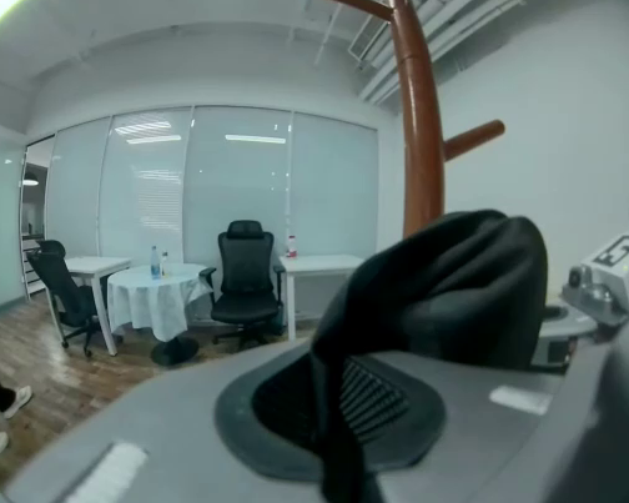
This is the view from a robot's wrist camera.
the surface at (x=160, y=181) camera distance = 154 cm.
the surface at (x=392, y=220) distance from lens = 235 cm.
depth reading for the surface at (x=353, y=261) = 182 cm.
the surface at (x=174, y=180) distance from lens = 159 cm.
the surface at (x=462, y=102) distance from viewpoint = 123 cm.
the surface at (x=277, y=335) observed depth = 174 cm.
